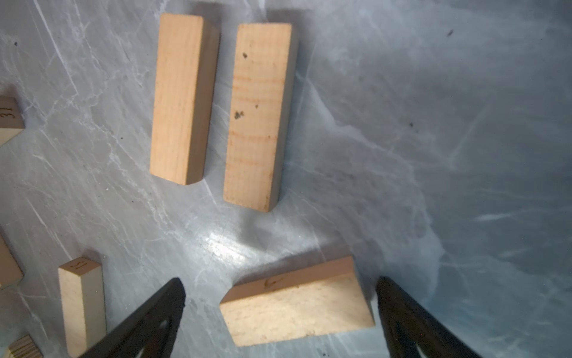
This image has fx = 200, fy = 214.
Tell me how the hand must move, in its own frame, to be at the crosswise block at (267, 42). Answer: left by 4 millimeters / up by 95 millimeters / forward by 35 millimeters
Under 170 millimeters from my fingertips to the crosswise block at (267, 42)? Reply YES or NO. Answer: YES
